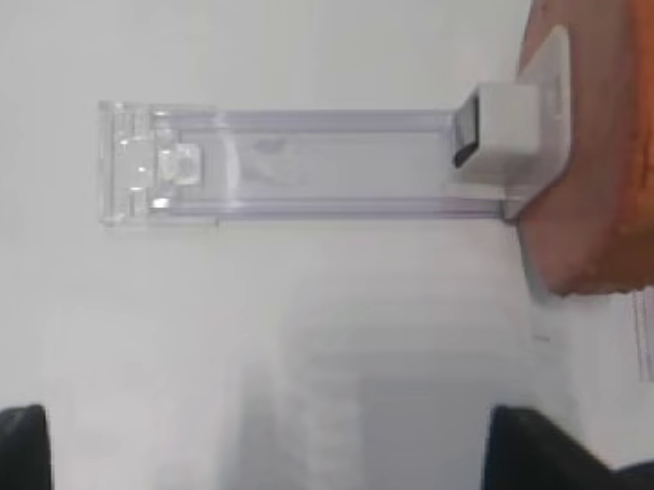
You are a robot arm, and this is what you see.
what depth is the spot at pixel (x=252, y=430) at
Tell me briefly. The camera is 10.5 in from the spot at pixel (x=252, y=430).
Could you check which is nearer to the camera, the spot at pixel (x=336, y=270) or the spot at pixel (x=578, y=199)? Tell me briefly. The spot at pixel (x=578, y=199).
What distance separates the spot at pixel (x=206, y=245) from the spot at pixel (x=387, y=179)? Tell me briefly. They're about 2.4 in apart.
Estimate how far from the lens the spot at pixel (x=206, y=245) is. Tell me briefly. That's 10.8 in.
